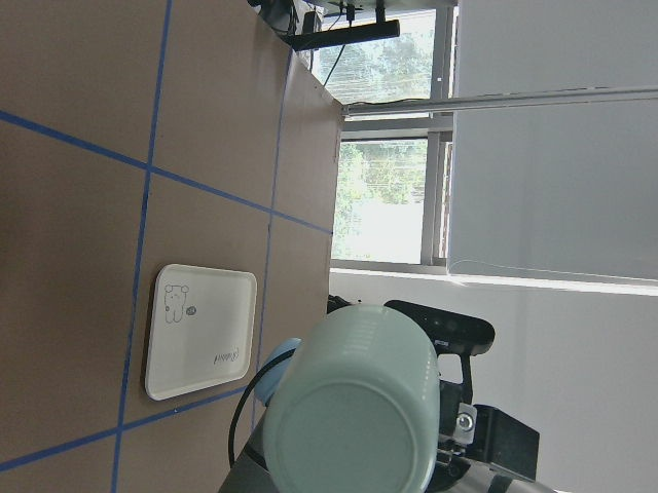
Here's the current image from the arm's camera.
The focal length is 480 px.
- When you look at this photo, can you tell me which of the two, point (x=204, y=51) or point (x=561, y=210), is positioned farther away from the camera that took it?
- Point (x=561, y=210).
- 900 millimeters: is point (x=264, y=300) farther than that from the camera?
- Yes.
- How much farther from the viewer is point (x=255, y=144) than point (x=188, y=119)? I need it in mm. A rough figure will do.
- ~209 millimeters.
